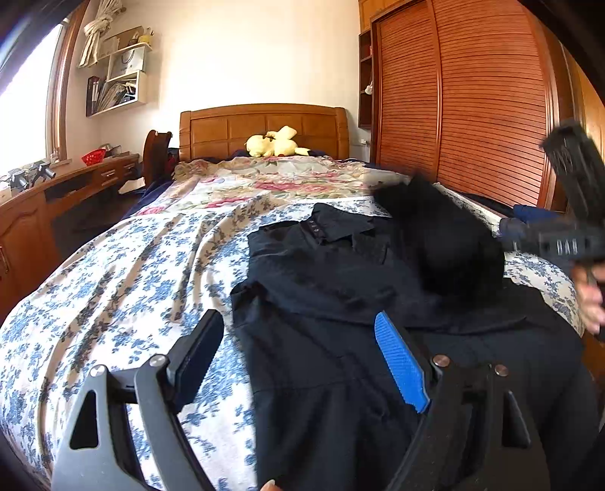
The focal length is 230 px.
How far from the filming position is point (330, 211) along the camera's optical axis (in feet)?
1.939

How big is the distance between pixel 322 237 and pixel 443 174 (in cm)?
101.4

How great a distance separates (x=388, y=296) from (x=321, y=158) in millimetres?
1547

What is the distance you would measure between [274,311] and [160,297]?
194 mm

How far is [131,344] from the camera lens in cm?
22.1

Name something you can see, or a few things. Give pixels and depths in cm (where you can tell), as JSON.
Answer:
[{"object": "wooden desk", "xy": [57, 188]}, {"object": "wooden headboard", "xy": [265, 128], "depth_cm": 171.7}, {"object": "coat", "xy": [340, 302], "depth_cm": 29.1}, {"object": "blue-flowered bedsheet", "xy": [132, 271], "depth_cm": 36.8}, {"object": "rose-patterned quilt", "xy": [272, 181]}]

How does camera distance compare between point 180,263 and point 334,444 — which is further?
point 180,263

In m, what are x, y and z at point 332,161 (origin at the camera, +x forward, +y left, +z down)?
(1.633, -0.241, -0.667)

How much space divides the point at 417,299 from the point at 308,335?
0.570 feet

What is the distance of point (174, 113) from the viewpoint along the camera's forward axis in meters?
1.522

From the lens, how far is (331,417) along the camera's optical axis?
0.147 meters

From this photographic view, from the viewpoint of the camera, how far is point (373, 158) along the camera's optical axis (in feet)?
5.664

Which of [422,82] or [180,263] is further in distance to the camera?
[422,82]

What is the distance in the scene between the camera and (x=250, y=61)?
1482 millimetres

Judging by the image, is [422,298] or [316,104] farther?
[316,104]

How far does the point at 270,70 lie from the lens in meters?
1.564

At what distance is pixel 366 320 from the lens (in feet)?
0.885

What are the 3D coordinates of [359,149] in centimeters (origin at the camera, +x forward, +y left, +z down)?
(209.1, -58.2, -100.7)
